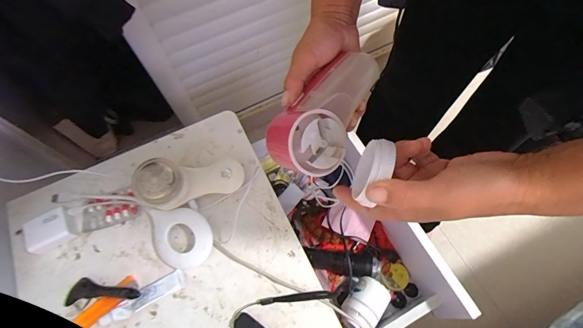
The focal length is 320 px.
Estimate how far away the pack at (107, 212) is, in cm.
48.2
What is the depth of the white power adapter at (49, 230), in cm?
46.2
